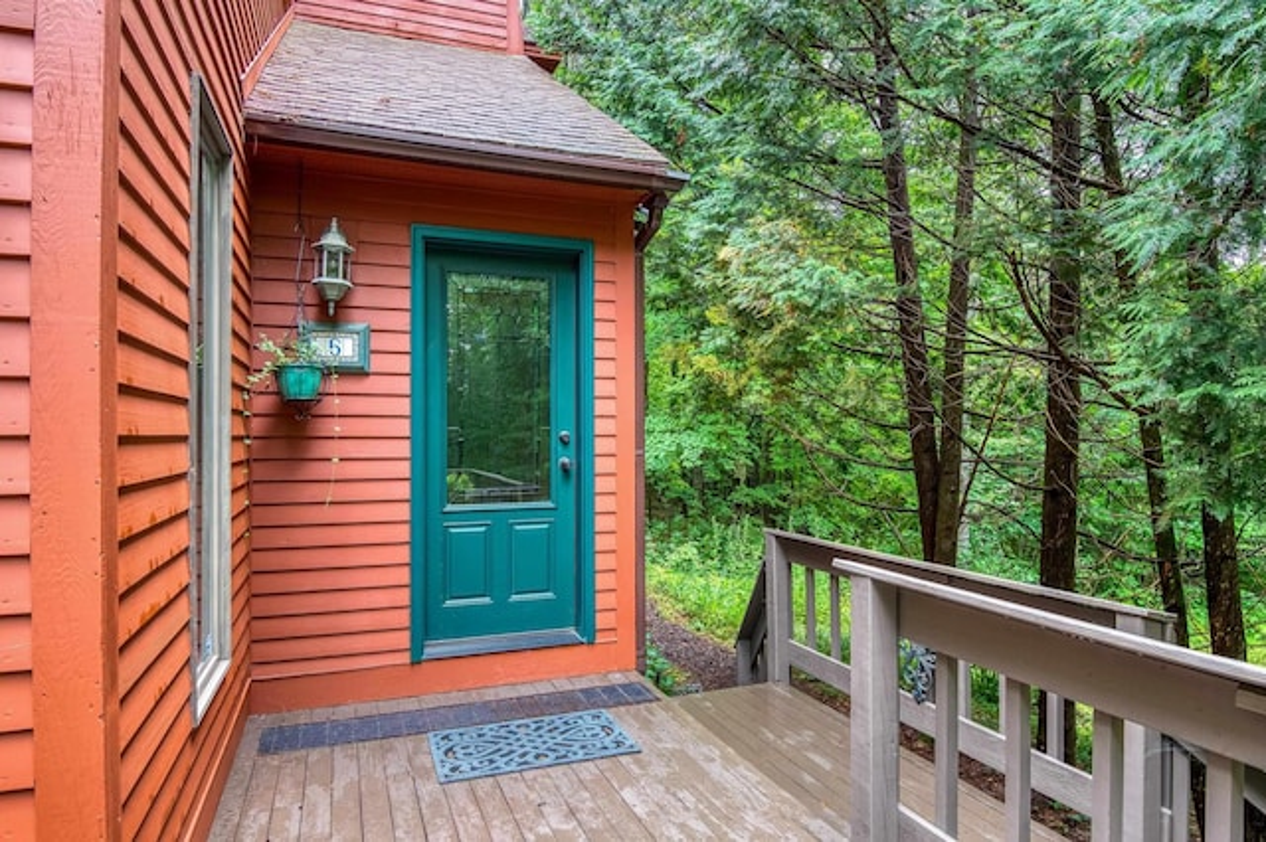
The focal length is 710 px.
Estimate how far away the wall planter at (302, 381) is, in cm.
302.0
